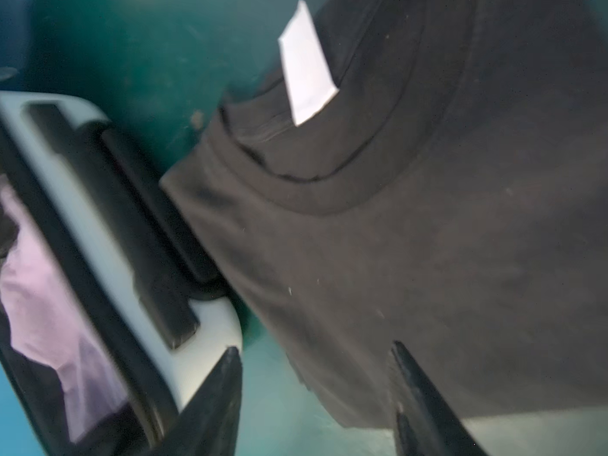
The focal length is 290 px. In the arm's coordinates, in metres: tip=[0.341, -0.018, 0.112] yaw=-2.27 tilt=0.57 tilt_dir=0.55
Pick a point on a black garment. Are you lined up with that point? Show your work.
Black garment: pixel (466, 218)
Going straight down, the gripper lands at: (379, 257)
Error right in the image ~ 0.037 m
Error up in the image ~ 0.029 m
Image right, in the arm's axes = (cos(yaw), sin(yaw)) = (cos(-2.27), sin(-2.27)) = (-0.644, -0.765)
Image up, in the arm's axes = (-sin(yaw), cos(yaw)) = (0.765, -0.644)
Move = error right * image right + error up * image up = 0.037 * (-0.644, -0.765) + 0.029 * (0.765, -0.644) = (-0.002, -0.047) m
New position = tip + move = (0.341, -0.018) + (-0.002, -0.047) = (0.339, -0.065) m
Length of the move = sqrt((-0.002)**2 + (-0.047)**2) = 0.047 m
Lined up (within 0.02 m)? 0.047 >= 0.02, so no
